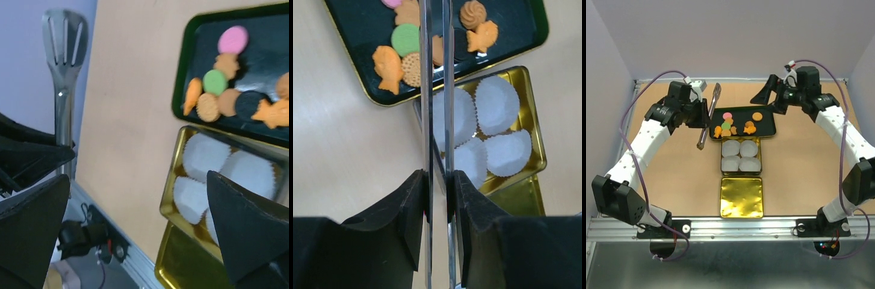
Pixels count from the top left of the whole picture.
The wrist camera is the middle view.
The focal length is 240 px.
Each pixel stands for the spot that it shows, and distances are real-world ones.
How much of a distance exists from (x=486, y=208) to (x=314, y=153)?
297 millimetres

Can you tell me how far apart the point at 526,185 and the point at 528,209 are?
0.049 metres

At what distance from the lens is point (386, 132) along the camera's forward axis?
344 mm

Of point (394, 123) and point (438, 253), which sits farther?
point (438, 253)

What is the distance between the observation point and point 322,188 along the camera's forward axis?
328mm

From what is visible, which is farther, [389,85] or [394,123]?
[394,123]

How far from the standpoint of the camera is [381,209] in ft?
0.282

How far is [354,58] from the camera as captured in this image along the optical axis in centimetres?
31.1

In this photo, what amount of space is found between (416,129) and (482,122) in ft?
0.350

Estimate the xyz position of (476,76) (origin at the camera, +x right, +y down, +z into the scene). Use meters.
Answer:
(0.062, -0.107, 0.370)

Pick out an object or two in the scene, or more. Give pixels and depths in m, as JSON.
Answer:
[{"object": "cookies", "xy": [405, 39], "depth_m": 0.317}]

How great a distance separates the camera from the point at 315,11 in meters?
0.299

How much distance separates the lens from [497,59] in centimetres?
37.4

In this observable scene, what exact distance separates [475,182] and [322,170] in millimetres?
224

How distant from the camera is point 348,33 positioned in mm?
310

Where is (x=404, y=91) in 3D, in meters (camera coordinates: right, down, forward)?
(-0.047, -0.075, 0.339)

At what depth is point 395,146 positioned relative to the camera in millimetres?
350

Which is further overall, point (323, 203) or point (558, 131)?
point (558, 131)
